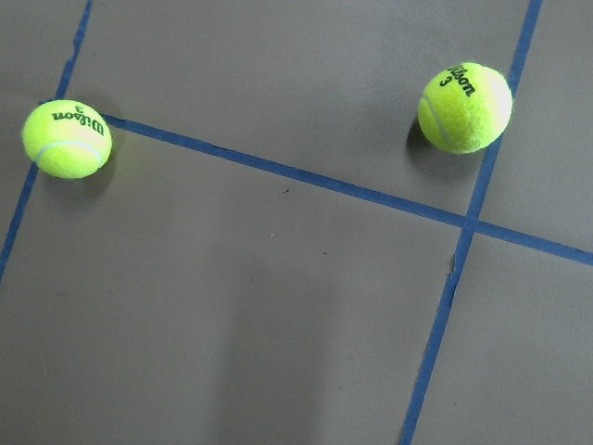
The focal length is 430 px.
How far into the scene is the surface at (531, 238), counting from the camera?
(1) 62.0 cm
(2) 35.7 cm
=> (2) 35.7 cm
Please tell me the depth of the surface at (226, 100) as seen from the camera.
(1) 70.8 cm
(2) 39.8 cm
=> (2) 39.8 cm
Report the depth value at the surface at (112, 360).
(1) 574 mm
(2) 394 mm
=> (2) 394 mm
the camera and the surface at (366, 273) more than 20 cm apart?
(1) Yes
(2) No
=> (1) Yes
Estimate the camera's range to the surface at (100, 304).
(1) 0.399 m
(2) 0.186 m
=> (1) 0.399 m
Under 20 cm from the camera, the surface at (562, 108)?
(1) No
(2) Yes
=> (1) No
